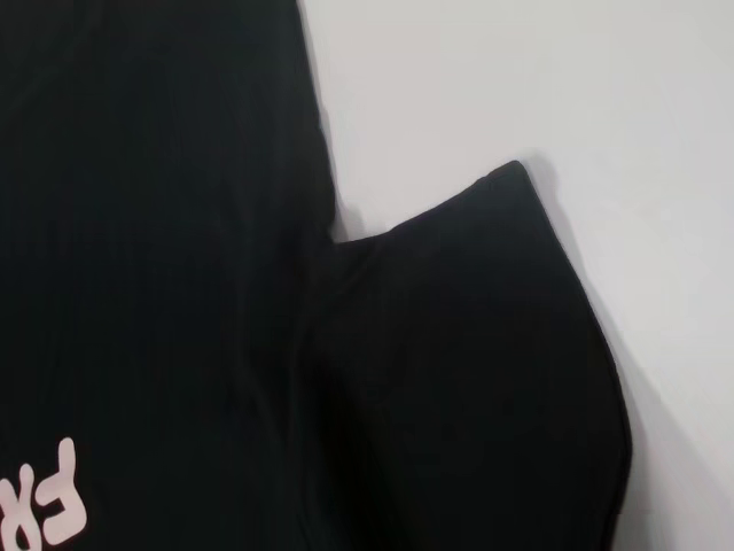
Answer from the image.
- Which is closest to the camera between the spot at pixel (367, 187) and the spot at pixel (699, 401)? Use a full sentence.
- Between the spot at pixel (367, 187) and the spot at pixel (699, 401), the one closer to the camera is the spot at pixel (699, 401).
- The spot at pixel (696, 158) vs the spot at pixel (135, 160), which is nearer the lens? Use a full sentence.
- For the spot at pixel (696, 158) versus the spot at pixel (135, 160), closer to the camera is the spot at pixel (696, 158).
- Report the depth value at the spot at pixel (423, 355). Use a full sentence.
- The depth of the spot at pixel (423, 355) is 240 mm.
